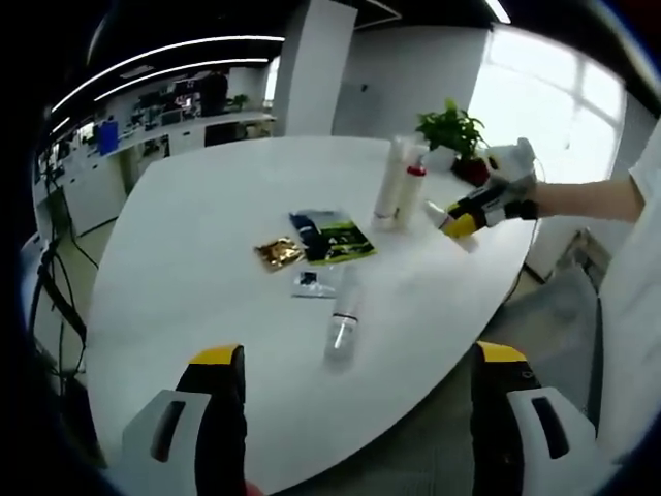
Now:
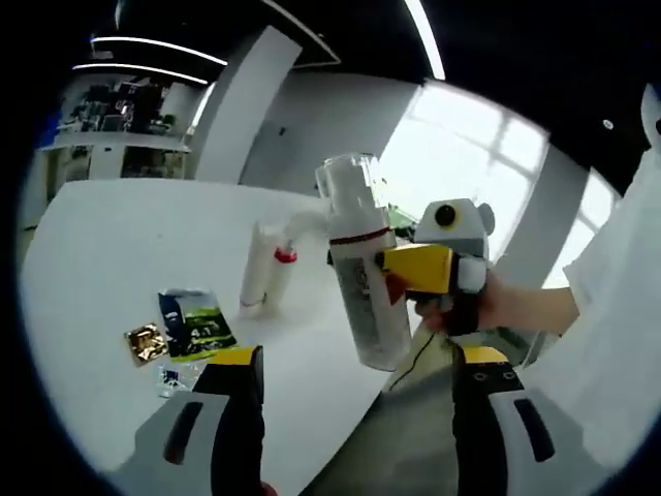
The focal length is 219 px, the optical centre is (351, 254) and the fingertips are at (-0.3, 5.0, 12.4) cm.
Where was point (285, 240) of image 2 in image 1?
[416, 155]
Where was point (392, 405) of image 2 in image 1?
[515, 311]
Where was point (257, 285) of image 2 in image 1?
[392, 197]
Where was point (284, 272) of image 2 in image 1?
[416, 185]
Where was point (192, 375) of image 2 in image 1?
[332, 276]
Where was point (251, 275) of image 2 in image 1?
[387, 187]
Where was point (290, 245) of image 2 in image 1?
[420, 160]
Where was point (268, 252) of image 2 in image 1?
[401, 166]
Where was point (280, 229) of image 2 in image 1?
[412, 145]
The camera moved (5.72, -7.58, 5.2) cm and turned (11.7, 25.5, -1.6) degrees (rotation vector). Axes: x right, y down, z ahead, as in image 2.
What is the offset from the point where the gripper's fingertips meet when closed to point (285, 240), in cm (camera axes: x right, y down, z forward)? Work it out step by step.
In image 1: (416, 155)
Lens distortion: too large to triangulate
Estimated depth ~ 34.8 cm
Right of the camera ~ -10.8 cm
Down from the camera ~ -2.4 cm
From the fingertips = (right, down, depth) - fingertips = (-10.8, -2.4, 34.8) - (-0.3, 5.0, 12.4) = (-10.5, -7.4, 22.4) cm
Between the fingers? no
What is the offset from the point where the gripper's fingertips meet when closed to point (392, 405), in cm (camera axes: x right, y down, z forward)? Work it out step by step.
In image 1: (515, 311)
Lens distortion: too large to triangulate
Estimated depth ~ 28.9 cm
Right of the camera ~ 6.7 cm
Down from the camera ~ 24.4 cm
From the fingertips = (right, down, depth) - fingertips = (6.7, 24.4, 28.9) - (-0.3, 5.0, 12.4) = (7.0, 19.4, 16.5) cm
Between the fingers? no
